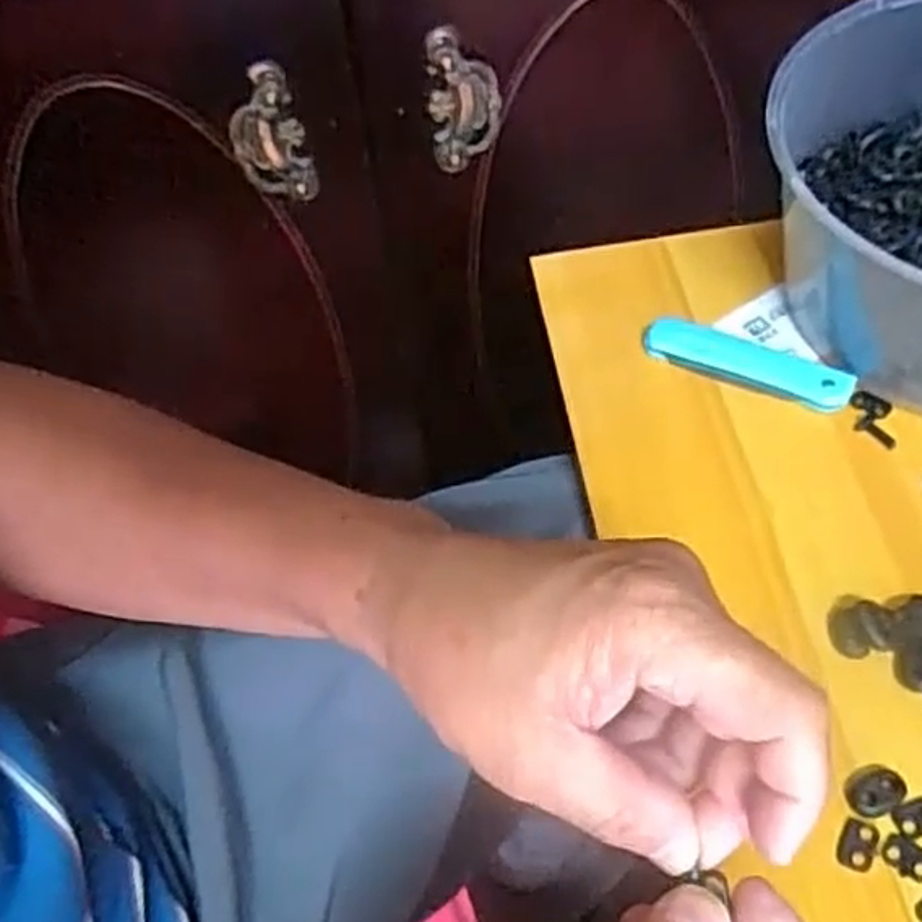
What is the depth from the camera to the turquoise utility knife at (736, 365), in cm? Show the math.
Edges: (644, 330), (853, 399)
True size across the line of sight ≈ 10.7 cm
Apparent size = √((853 − 644)² + (399 − 330)²) = 220 px
Focal length ≈ 1010 px
Distance = focal length × true size ÷ apparent size = 1010 × 10.7 ÷ 220 = 49.1 cm
